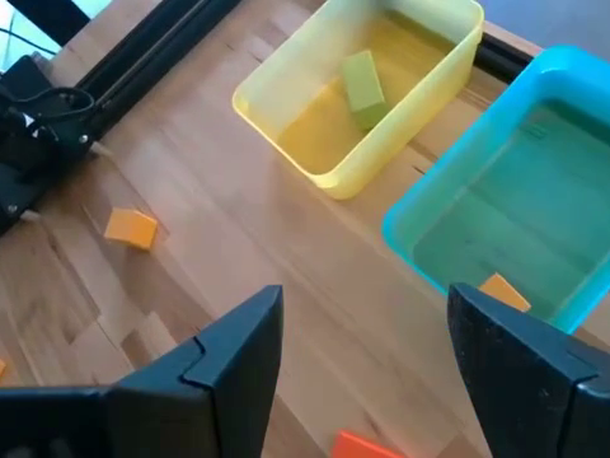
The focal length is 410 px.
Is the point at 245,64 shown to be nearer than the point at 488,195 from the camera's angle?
No

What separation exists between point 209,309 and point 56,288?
0.613 ft

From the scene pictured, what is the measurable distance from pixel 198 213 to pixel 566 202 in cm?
32.5

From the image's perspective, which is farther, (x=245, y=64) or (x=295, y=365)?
(x=245, y=64)

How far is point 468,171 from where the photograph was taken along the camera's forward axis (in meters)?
0.32

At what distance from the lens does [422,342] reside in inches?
12.07

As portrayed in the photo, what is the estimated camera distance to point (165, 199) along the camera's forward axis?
1.427 feet

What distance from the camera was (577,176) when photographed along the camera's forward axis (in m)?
0.31

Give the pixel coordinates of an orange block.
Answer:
(503, 291)

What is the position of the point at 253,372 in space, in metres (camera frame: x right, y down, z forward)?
(-0.010, 0.027, 0.077)

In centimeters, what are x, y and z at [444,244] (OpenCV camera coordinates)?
(11.2, 1.3, 32.4)

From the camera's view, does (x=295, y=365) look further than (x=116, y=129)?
No

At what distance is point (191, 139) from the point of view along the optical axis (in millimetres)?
452

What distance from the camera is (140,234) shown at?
1.327ft

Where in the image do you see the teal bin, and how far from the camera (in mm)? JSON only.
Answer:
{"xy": [552, 180], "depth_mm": 317}

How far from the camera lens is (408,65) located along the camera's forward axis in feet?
1.31

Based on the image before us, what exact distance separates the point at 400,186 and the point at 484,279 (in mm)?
106

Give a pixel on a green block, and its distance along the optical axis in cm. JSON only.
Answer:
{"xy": [361, 82], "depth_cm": 37.9}

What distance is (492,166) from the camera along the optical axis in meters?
0.34

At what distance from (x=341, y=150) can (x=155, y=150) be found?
0.21 metres
